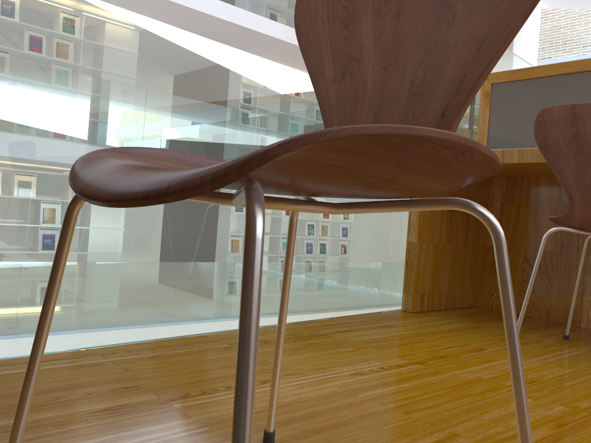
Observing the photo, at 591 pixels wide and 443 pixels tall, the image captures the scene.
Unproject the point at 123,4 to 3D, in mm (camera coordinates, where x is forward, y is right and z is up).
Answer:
(6852, -2116, 2670)

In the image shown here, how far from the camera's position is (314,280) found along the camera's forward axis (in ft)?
5.84

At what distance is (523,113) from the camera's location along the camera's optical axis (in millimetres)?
2318

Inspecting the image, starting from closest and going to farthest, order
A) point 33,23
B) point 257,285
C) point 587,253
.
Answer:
point 257,285
point 33,23
point 587,253

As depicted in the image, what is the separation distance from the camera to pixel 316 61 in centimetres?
74

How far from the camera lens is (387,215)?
2.05 metres

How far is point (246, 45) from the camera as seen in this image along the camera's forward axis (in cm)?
817

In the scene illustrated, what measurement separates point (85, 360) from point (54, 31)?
682mm

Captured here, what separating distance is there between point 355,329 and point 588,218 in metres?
0.72

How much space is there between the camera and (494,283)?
91.7 inches

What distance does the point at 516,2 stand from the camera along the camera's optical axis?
0.53 m

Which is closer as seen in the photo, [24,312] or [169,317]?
[24,312]

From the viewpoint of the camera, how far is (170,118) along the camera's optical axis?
1.36 metres

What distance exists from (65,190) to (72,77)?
9.4 inches

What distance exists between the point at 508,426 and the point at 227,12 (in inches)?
276

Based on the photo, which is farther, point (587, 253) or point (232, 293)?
point (587, 253)

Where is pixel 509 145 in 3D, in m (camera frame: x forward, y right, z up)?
(2.36, 0.91, 0.32)

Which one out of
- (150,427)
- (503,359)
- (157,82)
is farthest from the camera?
(503,359)

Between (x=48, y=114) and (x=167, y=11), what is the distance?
6.41 metres

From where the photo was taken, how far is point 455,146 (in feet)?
1.31

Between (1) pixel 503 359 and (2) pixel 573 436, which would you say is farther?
(1) pixel 503 359

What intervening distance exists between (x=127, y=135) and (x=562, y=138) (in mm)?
1126

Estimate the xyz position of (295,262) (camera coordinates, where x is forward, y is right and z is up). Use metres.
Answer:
(1.71, 0.00, -0.13)
